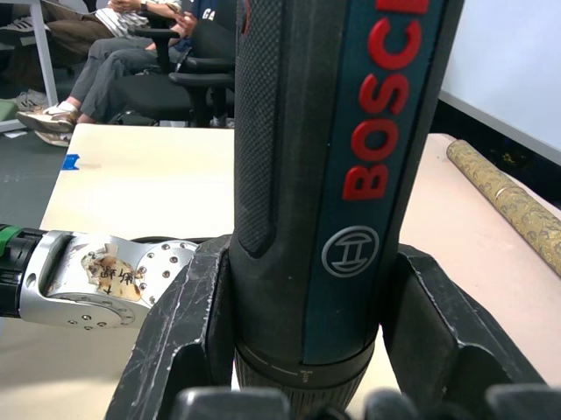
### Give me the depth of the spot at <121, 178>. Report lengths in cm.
About 46.2cm.

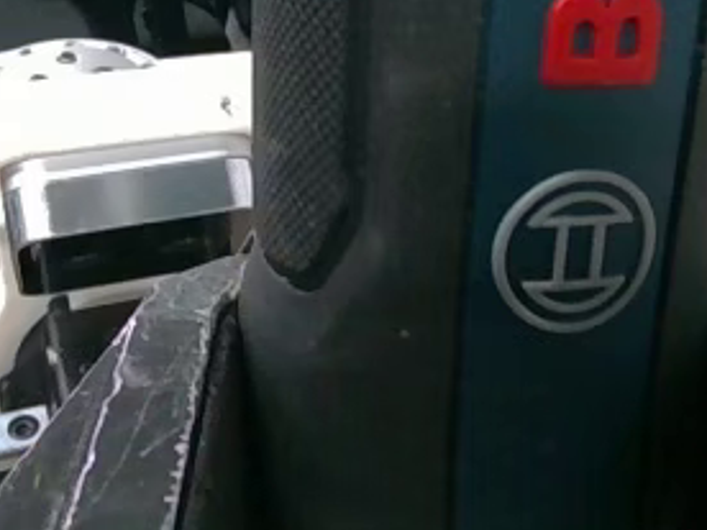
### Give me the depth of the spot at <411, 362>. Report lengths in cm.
About 6.8cm.

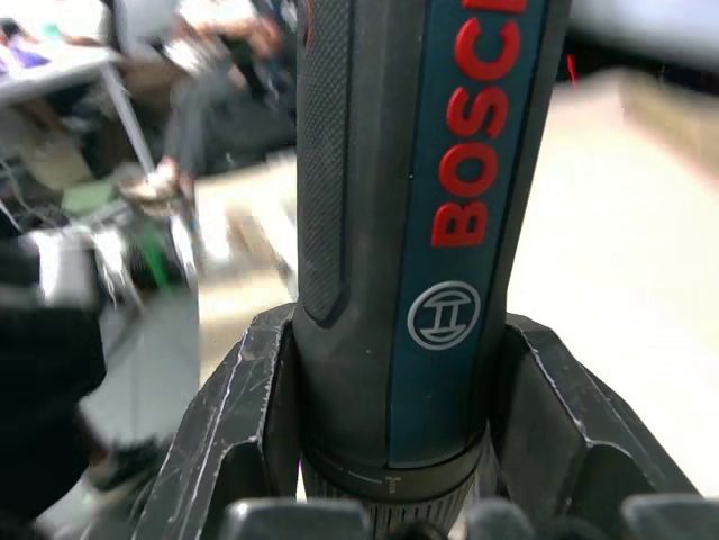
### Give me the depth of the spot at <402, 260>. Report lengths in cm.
About 5.9cm.

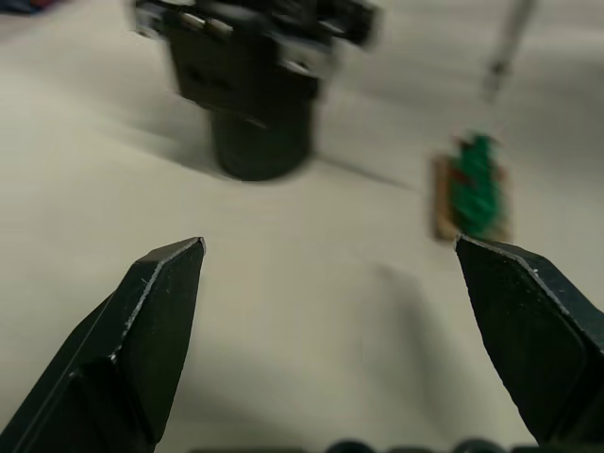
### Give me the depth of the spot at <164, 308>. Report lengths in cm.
About 7.3cm.

